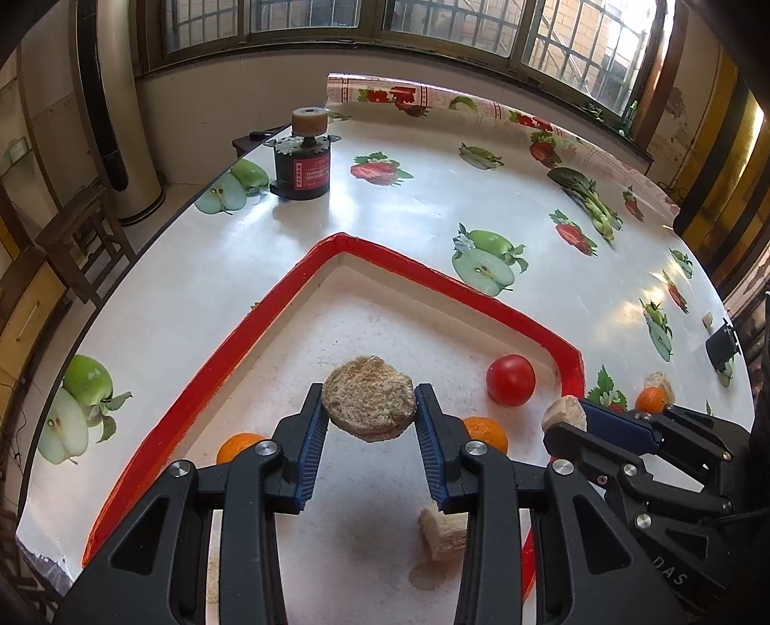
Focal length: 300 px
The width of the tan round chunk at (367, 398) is 3.5 centimetres.
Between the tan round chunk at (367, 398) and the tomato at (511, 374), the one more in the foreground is the tan round chunk.
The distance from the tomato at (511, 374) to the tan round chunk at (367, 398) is 10.0 centimetres.
